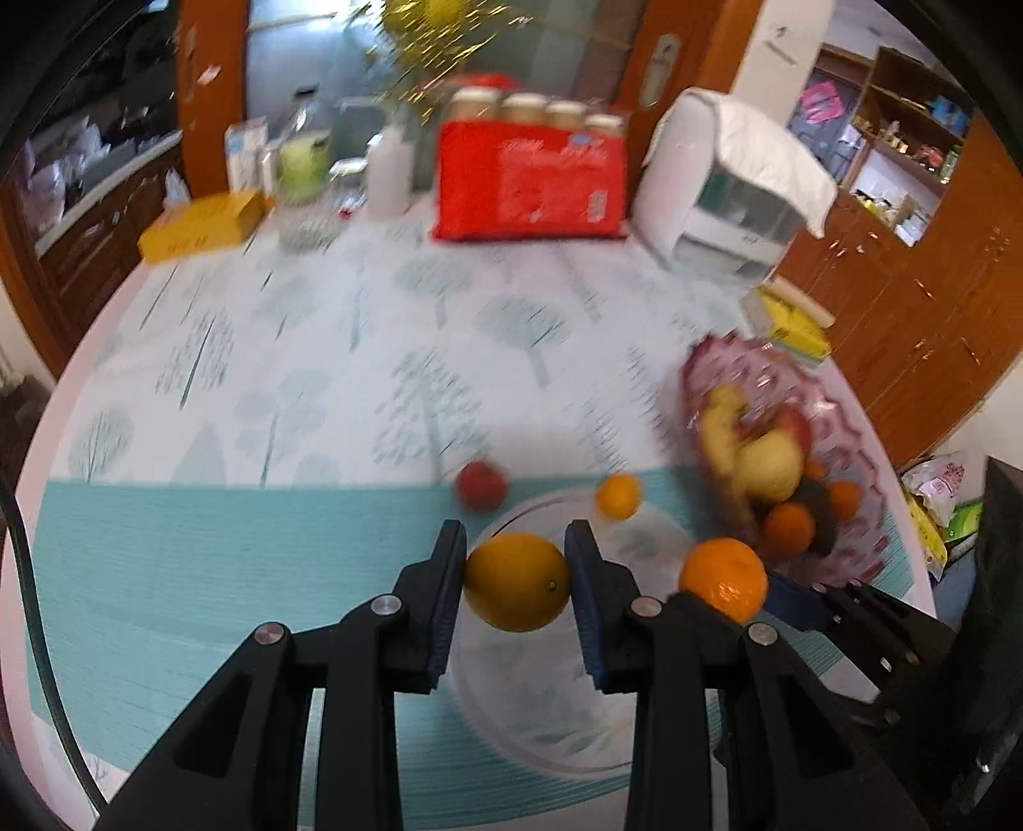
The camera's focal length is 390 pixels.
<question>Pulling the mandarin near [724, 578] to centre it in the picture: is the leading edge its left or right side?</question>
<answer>left</answer>
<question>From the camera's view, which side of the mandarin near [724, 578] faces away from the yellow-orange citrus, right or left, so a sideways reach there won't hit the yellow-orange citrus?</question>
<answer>right</answer>
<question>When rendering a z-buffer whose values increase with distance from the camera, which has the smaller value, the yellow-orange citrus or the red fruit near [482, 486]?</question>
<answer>the yellow-orange citrus</answer>
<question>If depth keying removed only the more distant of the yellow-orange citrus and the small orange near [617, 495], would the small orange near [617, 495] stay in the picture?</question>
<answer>no</answer>
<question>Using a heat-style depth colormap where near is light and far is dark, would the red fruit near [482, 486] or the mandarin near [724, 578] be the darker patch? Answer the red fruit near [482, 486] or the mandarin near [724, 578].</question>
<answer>the red fruit</answer>
